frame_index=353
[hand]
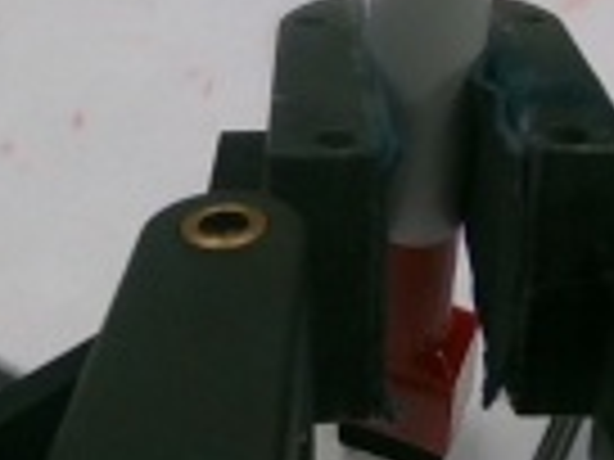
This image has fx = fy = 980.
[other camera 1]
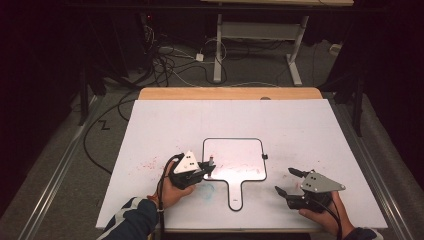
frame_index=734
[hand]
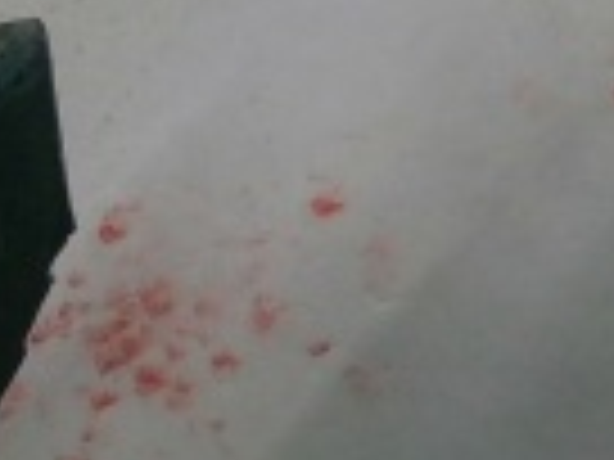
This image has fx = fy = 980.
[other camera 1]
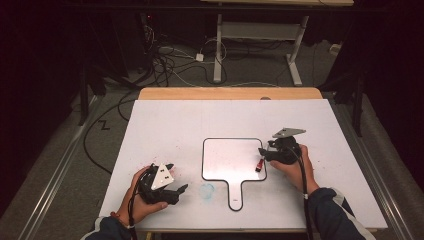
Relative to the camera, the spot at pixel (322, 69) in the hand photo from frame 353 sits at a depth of 9 cm.
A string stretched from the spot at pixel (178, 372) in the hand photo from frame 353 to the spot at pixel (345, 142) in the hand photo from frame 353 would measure 3 cm.
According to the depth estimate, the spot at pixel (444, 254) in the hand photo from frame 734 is 13 cm from the camera.
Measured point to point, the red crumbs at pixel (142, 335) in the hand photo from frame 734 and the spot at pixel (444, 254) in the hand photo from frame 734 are 4 cm apart.
